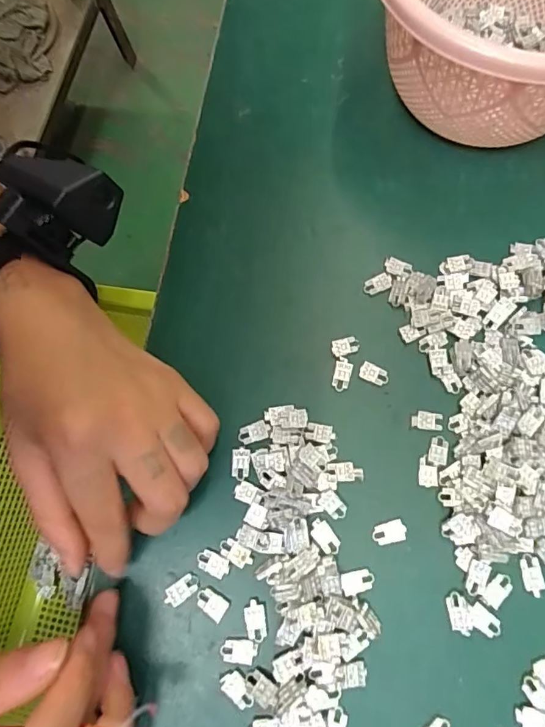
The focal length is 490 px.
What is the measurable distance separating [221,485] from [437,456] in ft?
0.335

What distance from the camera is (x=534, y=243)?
24.7 cm

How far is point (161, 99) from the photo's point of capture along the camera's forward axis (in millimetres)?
1227

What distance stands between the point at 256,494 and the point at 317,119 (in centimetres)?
21.5

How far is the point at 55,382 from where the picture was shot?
199 millimetres

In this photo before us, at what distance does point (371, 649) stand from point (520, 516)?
0.085 metres

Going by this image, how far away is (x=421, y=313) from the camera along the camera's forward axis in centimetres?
24.2

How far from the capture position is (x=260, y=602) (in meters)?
0.221

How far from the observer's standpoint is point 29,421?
0.198 meters

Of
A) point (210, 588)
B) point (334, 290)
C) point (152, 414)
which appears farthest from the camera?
point (334, 290)

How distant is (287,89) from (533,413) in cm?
22.7

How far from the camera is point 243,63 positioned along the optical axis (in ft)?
0.953

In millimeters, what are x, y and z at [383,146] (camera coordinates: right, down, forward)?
(65, -127, 272)

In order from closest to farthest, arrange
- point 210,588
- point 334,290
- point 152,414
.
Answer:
point 152,414 → point 210,588 → point 334,290

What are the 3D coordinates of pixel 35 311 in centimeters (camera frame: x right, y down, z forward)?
(-10.5, -2.4, 22.2)

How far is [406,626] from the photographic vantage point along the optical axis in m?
0.216

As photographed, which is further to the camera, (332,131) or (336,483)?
(332,131)

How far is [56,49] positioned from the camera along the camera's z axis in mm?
953

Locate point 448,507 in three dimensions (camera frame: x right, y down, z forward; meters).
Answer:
(0.080, 0.064, 0.221)

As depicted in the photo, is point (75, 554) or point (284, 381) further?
point (284, 381)

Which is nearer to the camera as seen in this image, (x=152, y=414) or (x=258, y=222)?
(x=152, y=414)

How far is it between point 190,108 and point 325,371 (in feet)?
3.976

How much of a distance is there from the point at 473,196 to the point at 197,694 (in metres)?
0.276
